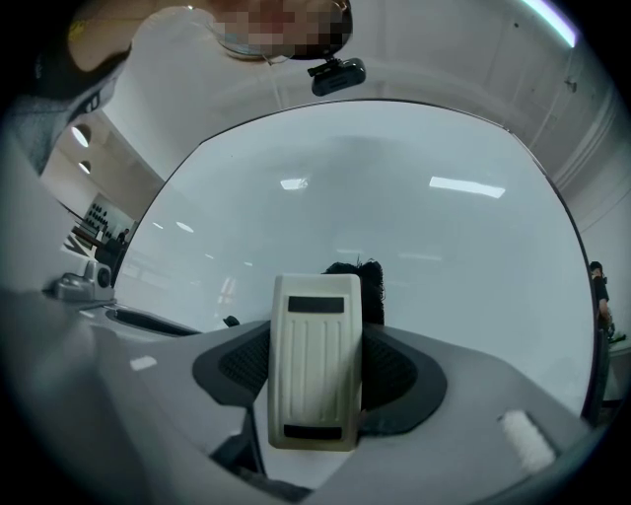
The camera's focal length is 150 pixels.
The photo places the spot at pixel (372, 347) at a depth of 7.7cm.
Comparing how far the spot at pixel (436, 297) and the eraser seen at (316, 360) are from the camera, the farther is the spot at pixel (436, 297).
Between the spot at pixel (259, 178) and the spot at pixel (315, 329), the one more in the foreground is the spot at pixel (315, 329).
